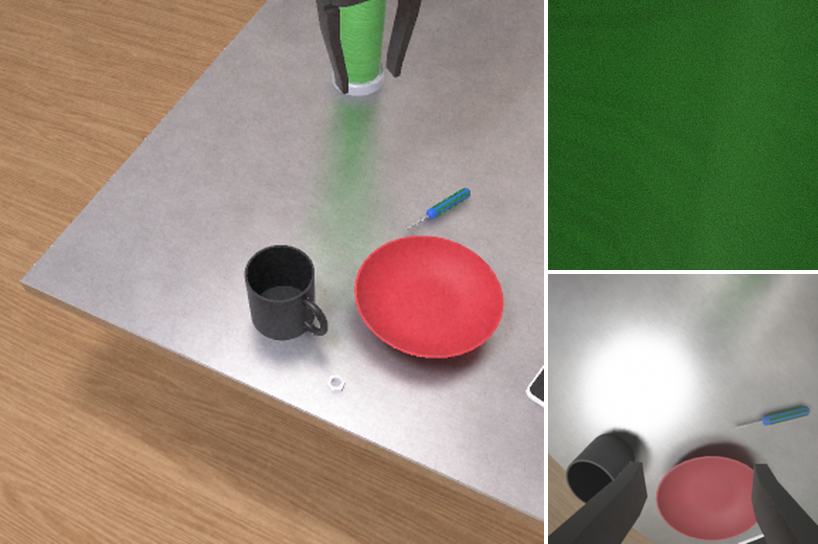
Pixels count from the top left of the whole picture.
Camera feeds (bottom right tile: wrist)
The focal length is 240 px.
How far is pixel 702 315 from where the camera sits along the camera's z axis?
0.314 m

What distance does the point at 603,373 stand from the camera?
0.354 m

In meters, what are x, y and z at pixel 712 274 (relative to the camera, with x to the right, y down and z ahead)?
(0.035, -0.189, 0.294)

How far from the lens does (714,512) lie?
1.339ft

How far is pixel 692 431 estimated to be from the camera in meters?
0.367

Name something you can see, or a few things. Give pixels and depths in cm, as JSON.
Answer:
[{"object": "screwdriver", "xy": [781, 416], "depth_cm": 32.9}, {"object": "mug", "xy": [604, 456], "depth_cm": 32.0}, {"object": "bowl", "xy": [708, 498], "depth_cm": 39.9}]

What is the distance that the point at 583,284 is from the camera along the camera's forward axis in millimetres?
316

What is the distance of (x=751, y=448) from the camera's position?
366 millimetres

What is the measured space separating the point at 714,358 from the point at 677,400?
8.3cm

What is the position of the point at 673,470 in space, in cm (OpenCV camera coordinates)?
(-1.5, 9.2, 34.9)

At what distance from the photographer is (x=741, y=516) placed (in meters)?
0.389

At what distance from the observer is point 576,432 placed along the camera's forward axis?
0.392 m
